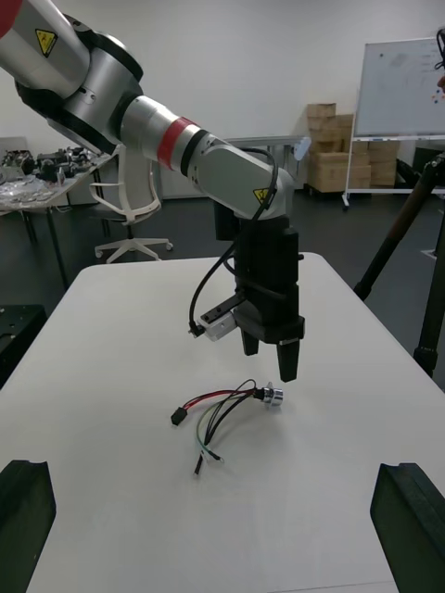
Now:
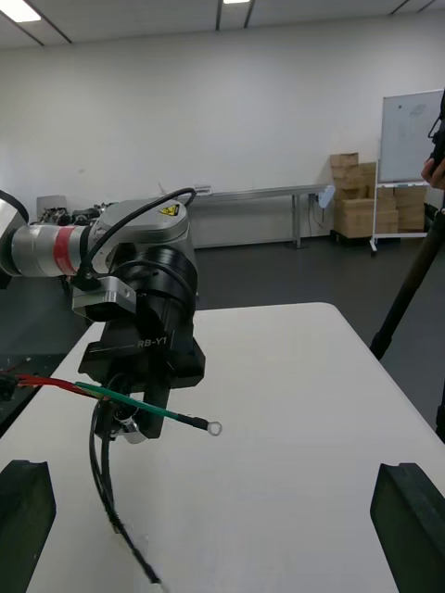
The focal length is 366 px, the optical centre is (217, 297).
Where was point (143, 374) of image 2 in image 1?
moved
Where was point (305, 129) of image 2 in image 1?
[283, 74]
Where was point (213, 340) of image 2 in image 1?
[207, 287]
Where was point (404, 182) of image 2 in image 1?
[379, 136]
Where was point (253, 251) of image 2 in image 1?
hidden
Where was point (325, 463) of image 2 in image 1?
[327, 395]
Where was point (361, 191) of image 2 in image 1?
[336, 144]
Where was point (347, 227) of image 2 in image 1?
[321, 181]
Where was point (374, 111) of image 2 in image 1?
[354, 59]
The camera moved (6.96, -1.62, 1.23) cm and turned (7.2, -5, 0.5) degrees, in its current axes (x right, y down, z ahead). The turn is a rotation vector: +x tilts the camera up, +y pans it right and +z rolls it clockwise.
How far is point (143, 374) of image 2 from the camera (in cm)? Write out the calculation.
Same point in image 1: it moved, so can't triangulate
Depth by eye ≈ 34.0 cm
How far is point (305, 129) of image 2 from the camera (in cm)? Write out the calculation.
Same point in image 1: (283, 74)
Lens distortion: small
Without the rotation = (283, 74) rotated by (-7.2, 5, -0.5) degrees = (309, 129)
Disparity in x = 309 - 305 = 4 px, too small to triangulate
Depth by eye ≈ 481.8 cm
